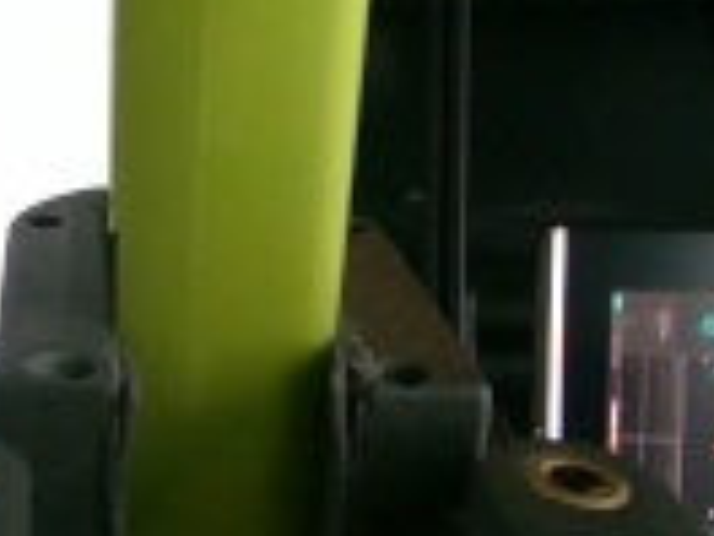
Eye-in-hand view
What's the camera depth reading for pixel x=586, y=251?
135.8cm

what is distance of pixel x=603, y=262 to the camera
136.4cm

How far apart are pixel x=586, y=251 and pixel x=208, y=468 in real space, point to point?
130.1cm

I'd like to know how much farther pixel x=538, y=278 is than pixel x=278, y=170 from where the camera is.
131.9cm

